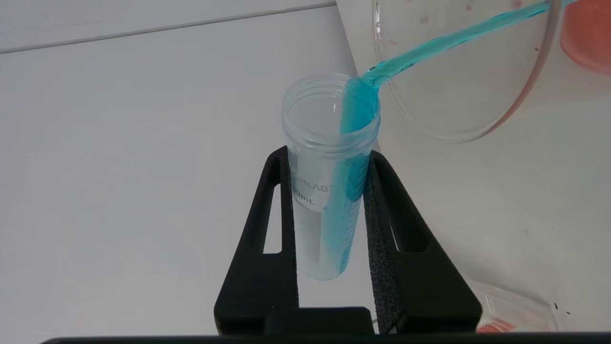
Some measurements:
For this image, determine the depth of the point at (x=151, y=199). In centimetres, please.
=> 34.2 cm, roughly.
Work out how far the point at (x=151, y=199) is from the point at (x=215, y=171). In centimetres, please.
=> It comes to 7.7 cm.
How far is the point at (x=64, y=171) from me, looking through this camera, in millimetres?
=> Somewhere near 342 mm.
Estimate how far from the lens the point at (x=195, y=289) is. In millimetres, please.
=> It's roughly 334 mm from the lens.
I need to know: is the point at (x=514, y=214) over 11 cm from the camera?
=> yes
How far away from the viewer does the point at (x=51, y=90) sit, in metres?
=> Somewhere near 0.347 m.
